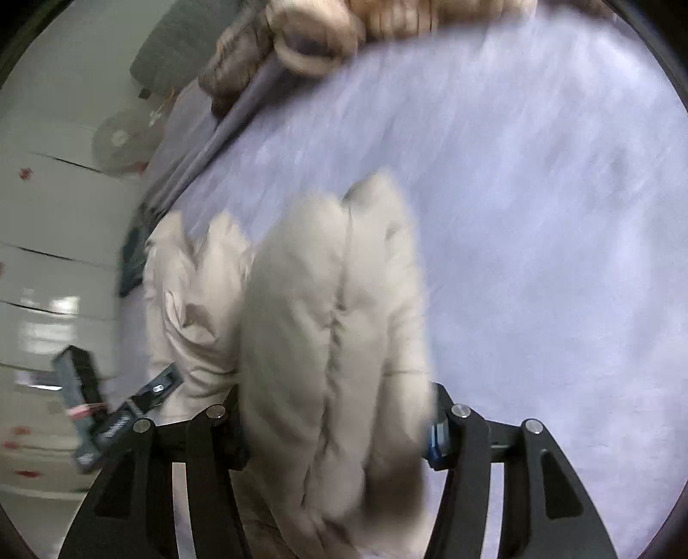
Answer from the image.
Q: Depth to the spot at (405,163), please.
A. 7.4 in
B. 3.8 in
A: A. 7.4 in
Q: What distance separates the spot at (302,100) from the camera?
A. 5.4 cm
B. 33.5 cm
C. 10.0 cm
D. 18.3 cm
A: B. 33.5 cm
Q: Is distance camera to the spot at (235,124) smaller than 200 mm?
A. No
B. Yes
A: A. No
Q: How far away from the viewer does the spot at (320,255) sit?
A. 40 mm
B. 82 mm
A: B. 82 mm
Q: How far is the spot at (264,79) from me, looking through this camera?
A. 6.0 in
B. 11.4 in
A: B. 11.4 in
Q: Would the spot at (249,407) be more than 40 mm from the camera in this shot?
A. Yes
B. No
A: A. Yes
